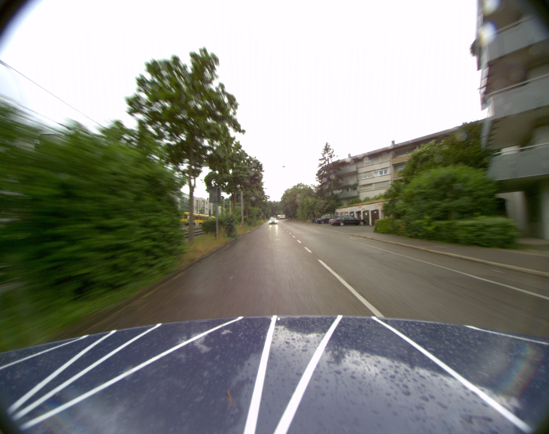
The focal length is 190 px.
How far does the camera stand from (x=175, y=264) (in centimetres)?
581

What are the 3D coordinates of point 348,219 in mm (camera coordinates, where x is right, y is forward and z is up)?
(10518, 27684, -20)

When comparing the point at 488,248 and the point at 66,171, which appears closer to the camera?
the point at 66,171

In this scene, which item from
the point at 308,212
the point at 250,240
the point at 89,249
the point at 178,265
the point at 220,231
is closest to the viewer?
the point at 89,249

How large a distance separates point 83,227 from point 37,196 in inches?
28.7

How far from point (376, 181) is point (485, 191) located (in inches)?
1381

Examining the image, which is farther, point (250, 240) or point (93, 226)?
point (250, 240)

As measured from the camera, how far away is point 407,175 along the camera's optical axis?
24.5 meters

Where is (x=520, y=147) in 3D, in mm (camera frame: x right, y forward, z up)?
(14522, 11444, 4239)

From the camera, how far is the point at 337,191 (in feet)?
159

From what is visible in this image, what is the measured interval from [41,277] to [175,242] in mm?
3050

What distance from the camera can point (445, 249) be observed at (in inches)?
343

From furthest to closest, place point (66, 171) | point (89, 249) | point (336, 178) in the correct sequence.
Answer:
point (336, 178) > point (89, 249) > point (66, 171)

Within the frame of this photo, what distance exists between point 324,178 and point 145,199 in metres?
43.1

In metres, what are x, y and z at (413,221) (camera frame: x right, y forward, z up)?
(8.09, 11.28, -0.17)

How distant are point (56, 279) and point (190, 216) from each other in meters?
5.45

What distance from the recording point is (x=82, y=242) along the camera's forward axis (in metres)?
3.08

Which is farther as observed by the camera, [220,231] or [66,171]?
[220,231]

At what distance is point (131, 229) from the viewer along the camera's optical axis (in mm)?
3887

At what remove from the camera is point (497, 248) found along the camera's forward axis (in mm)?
7591

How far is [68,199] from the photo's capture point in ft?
9.21

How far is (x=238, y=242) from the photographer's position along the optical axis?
1339cm

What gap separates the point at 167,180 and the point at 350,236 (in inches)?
560
